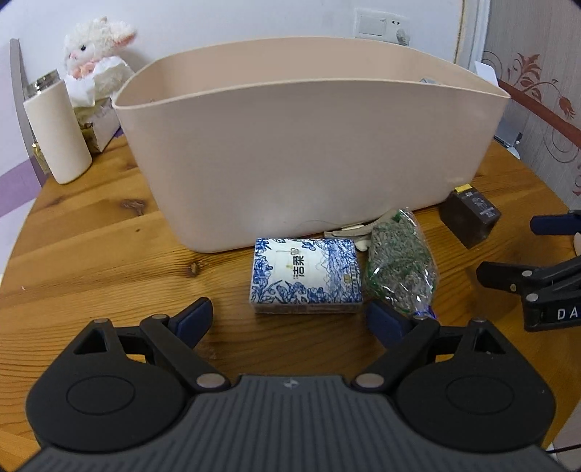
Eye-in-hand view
Which one is less deep in the scene, the blue-and-white tissue pack near 306,274 or the beige plastic bin near 309,145? Tell me briefly.

The beige plastic bin, by the look of it.

Estimate depth: the plush lamb near 96,62. Use centimeters. Answer in a sentence.

Its depth is about 30.5 centimeters.

10 centimeters: is the spot at 96,273 farther than that from the camera? Yes or no?

Yes

Need to know the nearer one: the spot at 280,188 or the round wooden table near 91,261. Answer in a sentence.

The spot at 280,188 is closest.

depth of the dark small box near 470,216
Use centimeters. Answer in a sentence.

That's 18.4 centimeters.

Find the distance between the spot at 350,257 and the camera. Use centimeters. Answer in a sentence.

I'd estimate 16.3 centimeters.

